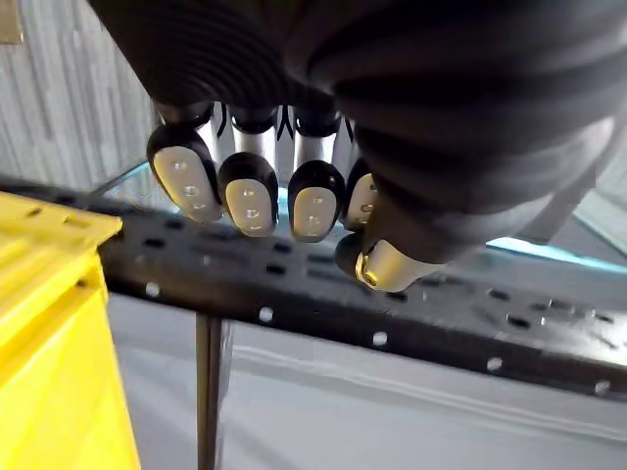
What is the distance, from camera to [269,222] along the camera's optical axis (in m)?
0.119

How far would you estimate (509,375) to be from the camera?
5.48 inches

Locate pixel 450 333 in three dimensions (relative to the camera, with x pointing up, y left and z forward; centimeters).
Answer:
(-4.1, -6.1, 13.8)

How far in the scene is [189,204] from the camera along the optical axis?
0.362 feet

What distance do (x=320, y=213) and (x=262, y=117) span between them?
4.1 cm

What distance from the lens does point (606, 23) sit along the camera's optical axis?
35 millimetres

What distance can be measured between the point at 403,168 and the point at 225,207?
7.3cm

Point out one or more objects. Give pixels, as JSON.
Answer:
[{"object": "perforated rack beam", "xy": [294, 304]}]

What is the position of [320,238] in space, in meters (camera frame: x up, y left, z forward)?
(0.003, 0.000, 0.122)

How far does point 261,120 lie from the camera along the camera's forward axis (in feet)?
0.362

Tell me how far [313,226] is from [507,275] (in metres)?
0.141

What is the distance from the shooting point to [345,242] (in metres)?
0.113

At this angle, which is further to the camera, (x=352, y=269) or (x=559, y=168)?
(x=352, y=269)

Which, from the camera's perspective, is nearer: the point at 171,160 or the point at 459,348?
the point at 171,160

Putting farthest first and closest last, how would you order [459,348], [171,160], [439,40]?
[459,348] → [171,160] → [439,40]

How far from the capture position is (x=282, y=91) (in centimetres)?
7.6

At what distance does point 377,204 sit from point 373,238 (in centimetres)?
1.0

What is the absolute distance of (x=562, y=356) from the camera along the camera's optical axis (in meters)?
0.135
